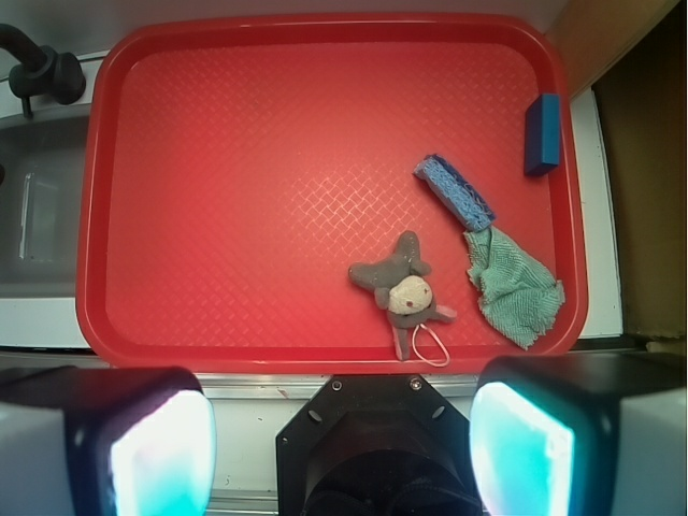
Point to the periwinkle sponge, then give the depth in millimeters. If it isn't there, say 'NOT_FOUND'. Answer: (x=455, y=192), 281 millimeters
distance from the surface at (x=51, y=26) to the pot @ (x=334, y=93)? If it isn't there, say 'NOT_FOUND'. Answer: NOT_FOUND
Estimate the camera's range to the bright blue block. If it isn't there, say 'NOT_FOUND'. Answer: 283 millimeters
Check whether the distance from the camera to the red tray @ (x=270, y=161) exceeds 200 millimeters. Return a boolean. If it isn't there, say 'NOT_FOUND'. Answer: true
